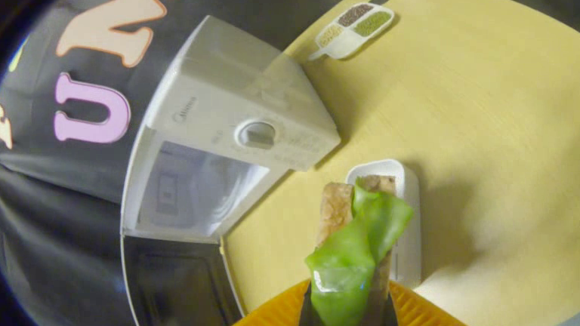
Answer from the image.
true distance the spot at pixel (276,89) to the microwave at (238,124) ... 75 millimetres
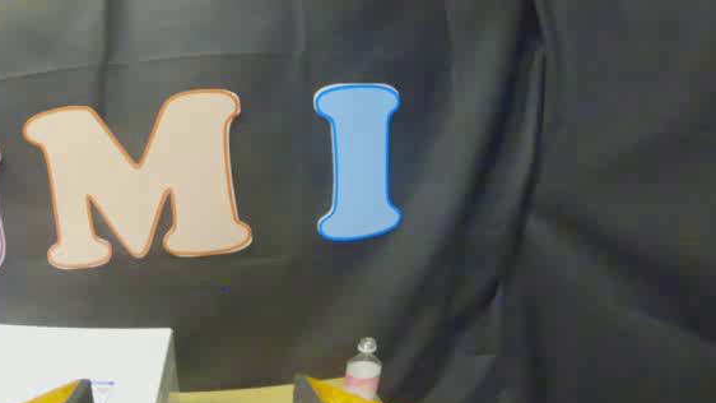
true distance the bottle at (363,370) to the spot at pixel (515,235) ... 496 millimetres
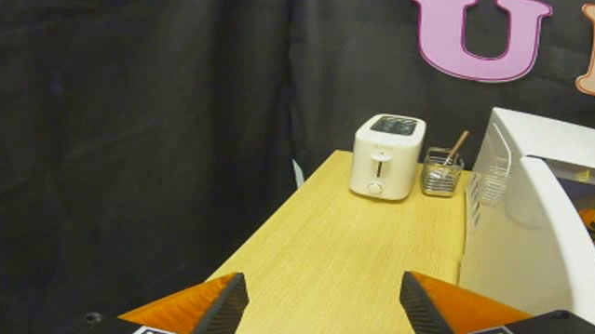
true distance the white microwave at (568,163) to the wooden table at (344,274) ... 337 millimetres
